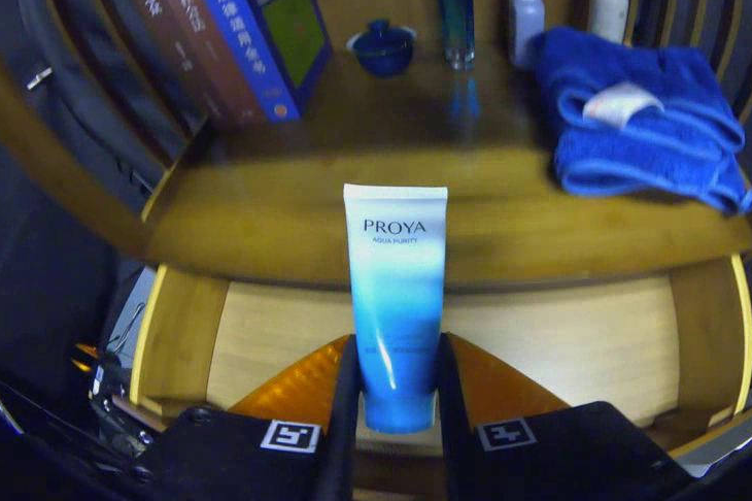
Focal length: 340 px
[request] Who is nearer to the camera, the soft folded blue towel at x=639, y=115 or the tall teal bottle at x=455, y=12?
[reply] The soft folded blue towel.
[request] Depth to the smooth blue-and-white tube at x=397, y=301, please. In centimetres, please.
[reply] Approx. 11.6 cm.
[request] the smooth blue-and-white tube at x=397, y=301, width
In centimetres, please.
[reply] Approx. 3.3 cm.
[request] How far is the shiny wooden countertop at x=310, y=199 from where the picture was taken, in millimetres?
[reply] Approx. 259 mm.
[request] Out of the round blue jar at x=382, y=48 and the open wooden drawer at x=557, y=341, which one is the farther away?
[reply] The round blue jar.
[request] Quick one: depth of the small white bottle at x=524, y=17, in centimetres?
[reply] Approx. 26.9 cm.
